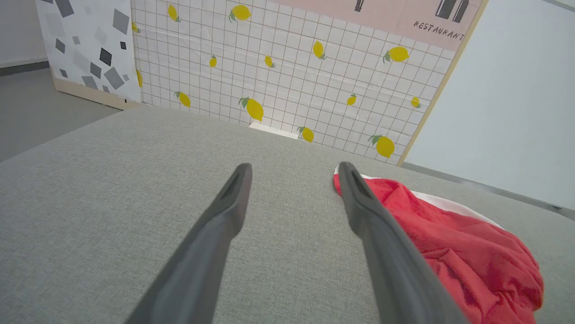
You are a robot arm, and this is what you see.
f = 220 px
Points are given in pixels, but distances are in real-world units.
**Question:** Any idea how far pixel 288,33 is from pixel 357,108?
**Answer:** 36.2 centimeters.

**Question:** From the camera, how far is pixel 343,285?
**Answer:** 20.7 centimeters.

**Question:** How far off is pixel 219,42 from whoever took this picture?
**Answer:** 81.3 centimeters.

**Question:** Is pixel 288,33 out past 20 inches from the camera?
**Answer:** Yes.

